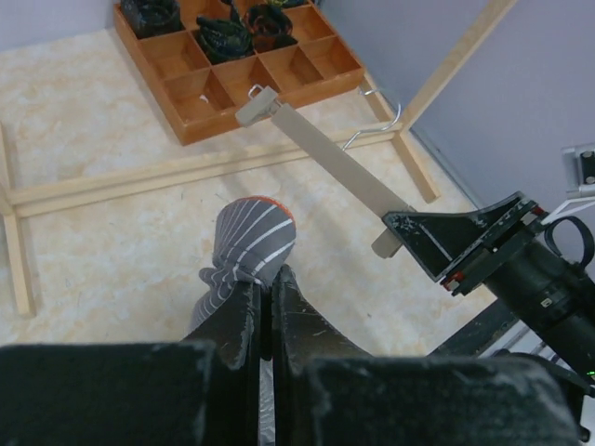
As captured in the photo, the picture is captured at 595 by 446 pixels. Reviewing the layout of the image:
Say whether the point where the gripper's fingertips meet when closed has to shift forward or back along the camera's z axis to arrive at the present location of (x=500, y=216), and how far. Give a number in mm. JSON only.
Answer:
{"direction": "forward", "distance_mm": 182}

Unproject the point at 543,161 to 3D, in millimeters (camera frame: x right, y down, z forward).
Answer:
(384, -97, 654)

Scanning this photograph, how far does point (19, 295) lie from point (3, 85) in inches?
13.18

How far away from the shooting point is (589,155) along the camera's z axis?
309 mm

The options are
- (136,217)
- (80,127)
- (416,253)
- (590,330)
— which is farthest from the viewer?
(80,127)

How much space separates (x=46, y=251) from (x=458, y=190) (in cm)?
63.7

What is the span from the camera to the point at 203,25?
60.4 centimetres

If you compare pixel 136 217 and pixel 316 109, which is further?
pixel 316 109

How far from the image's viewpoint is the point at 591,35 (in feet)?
1.786

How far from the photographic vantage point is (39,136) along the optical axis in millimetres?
533

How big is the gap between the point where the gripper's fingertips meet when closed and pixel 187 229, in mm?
410

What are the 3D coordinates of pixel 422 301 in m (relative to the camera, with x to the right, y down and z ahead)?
(0.178, 0.113, 0.589)

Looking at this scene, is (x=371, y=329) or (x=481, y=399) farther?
(x=371, y=329)

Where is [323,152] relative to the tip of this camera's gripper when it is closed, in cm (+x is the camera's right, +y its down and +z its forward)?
(3.8, -9.6, 29.3)

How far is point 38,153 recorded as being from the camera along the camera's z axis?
521 mm

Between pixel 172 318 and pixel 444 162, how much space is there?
0.549 metres

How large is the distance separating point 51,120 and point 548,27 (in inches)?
27.97

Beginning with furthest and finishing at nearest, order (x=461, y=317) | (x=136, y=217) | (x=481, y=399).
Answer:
(x=461, y=317) > (x=136, y=217) > (x=481, y=399)

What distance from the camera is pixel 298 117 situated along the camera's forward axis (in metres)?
0.459

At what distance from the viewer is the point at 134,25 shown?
60.4cm

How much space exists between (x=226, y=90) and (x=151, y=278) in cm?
29.9

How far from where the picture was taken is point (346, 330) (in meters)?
0.536

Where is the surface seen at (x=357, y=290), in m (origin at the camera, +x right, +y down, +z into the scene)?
(0.082, 0.094, 0.567)

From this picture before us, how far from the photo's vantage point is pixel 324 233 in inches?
23.29

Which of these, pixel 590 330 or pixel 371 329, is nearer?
pixel 590 330

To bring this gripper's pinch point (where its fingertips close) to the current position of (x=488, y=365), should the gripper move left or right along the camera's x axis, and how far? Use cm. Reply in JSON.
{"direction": "right", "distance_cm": 2.7}

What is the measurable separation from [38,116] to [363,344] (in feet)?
1.817
